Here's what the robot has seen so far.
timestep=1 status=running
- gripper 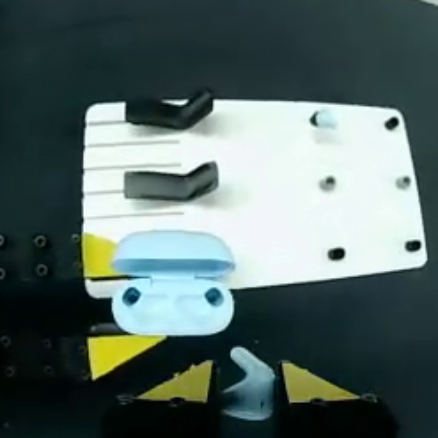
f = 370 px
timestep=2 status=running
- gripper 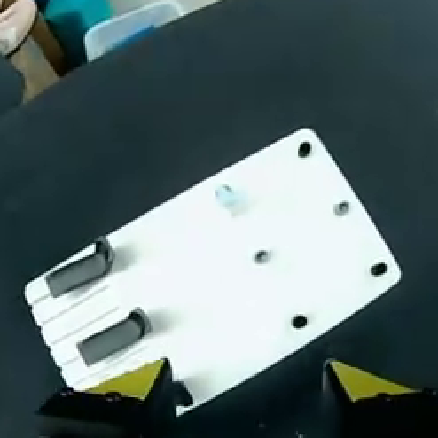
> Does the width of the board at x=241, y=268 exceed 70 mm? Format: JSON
{"value": true}
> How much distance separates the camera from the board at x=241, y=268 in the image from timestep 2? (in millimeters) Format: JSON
{"value_mm": 301}
